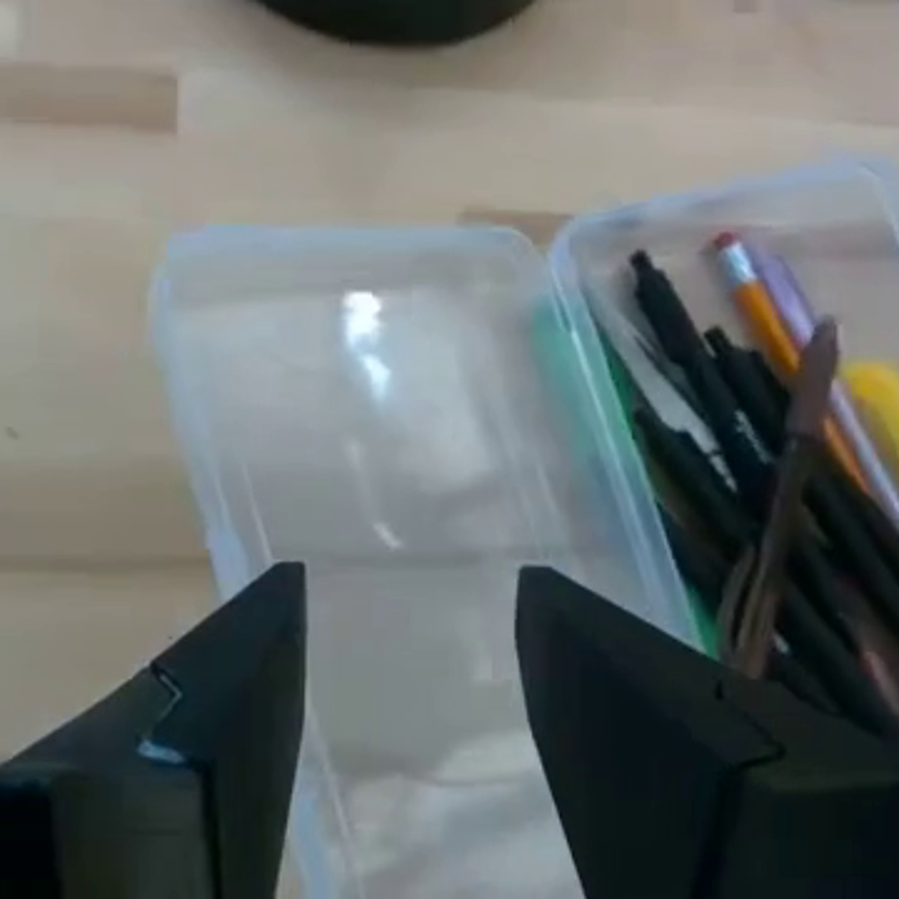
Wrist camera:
Question: Find the left/right offset of the school supplies @ (807, 500) relative to the tips of the gripper.
(A) 5.6 inches left
(B) 5.6 inches right
Answer: B

Question: What is the remaining forward travel for the fingers to reach the school supplies @ (807, 500)?
(A) 5.8 inches
(B) 8.1 inches
(C) 11.4 inches
Answer: A

